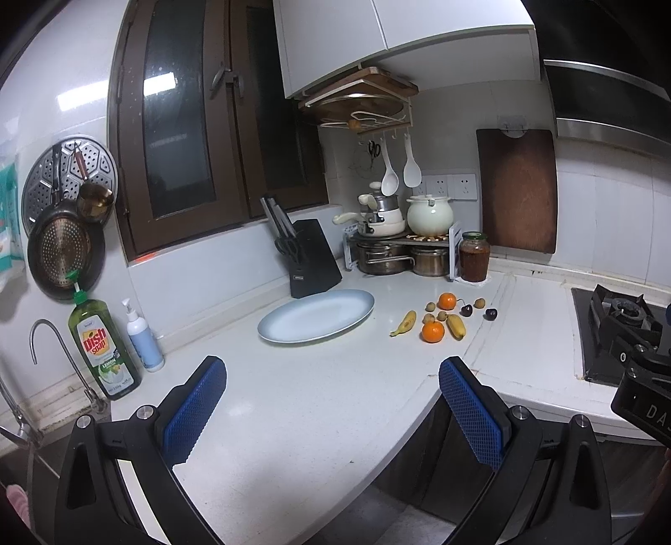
If I drew a straight line from the black knife block at (313, 260) to the pale blue oval plate at (315, 317), how long would it be?
approx. 183 mm
is the rack at (394, 239) closer than 500 mm to the camera
True or false?
false
Camera-to-point (379, 177) range?
approx. 885 mm
From the camera, how far is point (213, 147)?
approx. 607 mm
